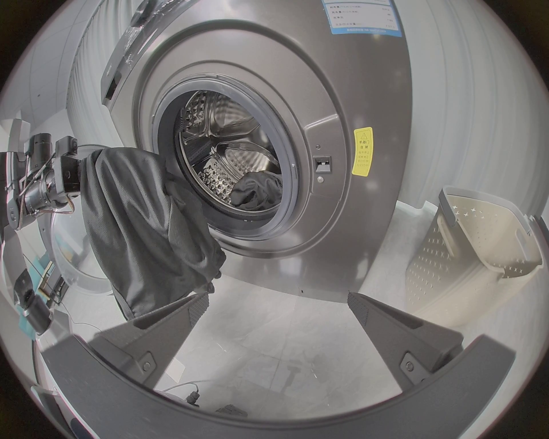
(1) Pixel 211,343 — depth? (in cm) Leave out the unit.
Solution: 41.0
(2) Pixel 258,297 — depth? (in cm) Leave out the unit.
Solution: 52.3
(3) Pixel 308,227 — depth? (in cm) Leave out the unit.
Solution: 24.8
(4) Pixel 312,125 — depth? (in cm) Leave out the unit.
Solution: 14.5
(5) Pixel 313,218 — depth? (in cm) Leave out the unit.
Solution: 23.2
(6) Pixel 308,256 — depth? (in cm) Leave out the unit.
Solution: 29.7
